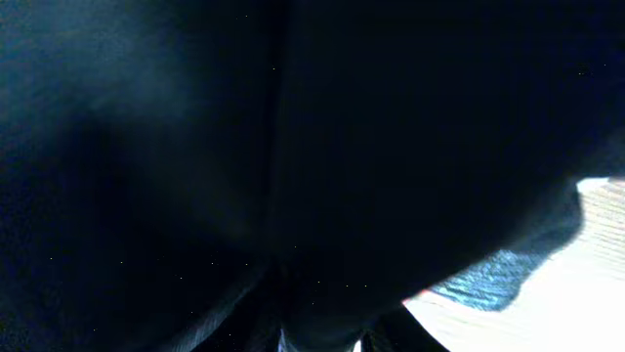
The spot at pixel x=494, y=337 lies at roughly 240 millimetres from the camera.
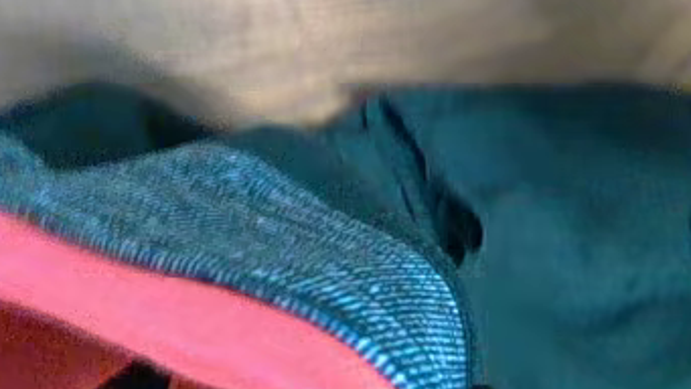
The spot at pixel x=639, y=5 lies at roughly 362 millimetres from the camera.
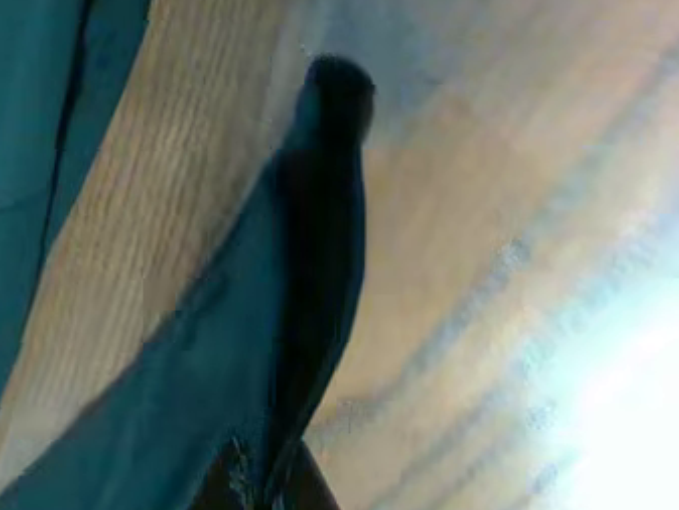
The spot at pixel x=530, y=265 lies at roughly 192 millimetres from the camera.
